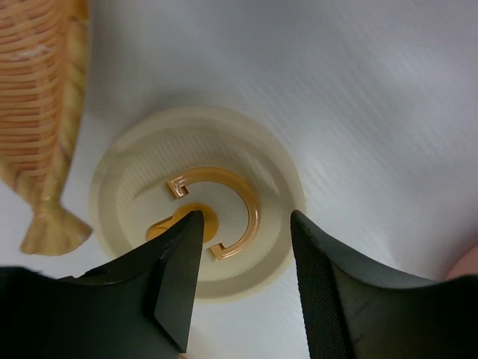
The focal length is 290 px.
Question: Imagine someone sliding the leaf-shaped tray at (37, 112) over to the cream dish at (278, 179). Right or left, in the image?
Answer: right

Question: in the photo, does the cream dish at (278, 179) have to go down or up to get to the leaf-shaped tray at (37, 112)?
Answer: up

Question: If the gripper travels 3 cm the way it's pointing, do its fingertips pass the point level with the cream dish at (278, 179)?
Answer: yes

